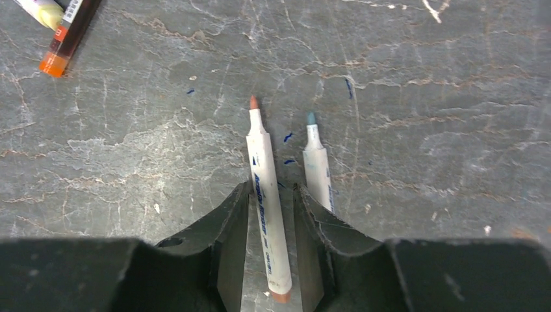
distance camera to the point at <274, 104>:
6.0 in
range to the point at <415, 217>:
6.3 in
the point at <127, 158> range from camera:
6.1 in
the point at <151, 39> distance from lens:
5.9 in
